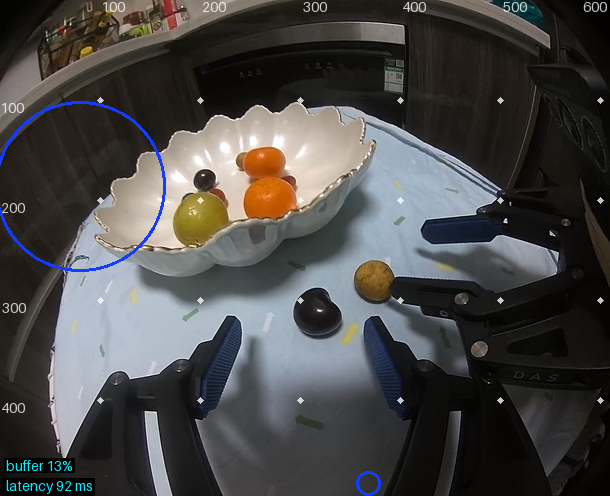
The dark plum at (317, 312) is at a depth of 13.0 centimeters.
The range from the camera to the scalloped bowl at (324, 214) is 14.5 centimeters.
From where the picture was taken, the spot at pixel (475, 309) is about 7.5 centimeters away.
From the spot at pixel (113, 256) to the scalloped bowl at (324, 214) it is 24.7 centimeters.
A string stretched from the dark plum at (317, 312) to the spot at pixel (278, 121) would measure 26.8 centimeters.
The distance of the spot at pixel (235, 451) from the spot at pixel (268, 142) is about 32.9 centimeters.
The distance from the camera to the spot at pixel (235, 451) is 9.6 centimeters.
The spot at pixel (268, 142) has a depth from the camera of 28.8 centimeters.
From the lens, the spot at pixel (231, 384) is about 12.5 centimeters away.
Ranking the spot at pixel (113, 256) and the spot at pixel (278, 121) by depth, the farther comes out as the spot at pixel (278, 121).
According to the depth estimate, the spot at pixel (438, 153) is 26.6 centimeters from the camera.
